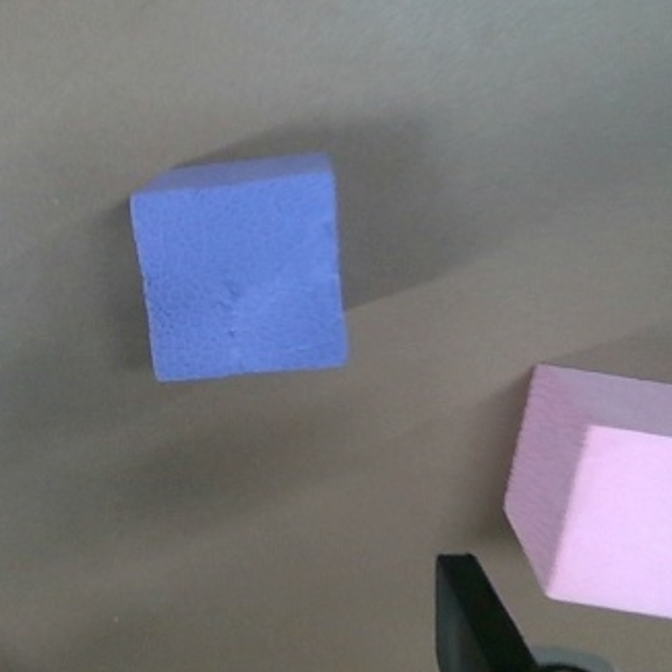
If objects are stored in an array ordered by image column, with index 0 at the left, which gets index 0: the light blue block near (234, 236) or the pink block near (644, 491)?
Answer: the light blue block
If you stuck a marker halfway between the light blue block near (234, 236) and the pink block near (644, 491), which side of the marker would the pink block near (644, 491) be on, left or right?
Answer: right
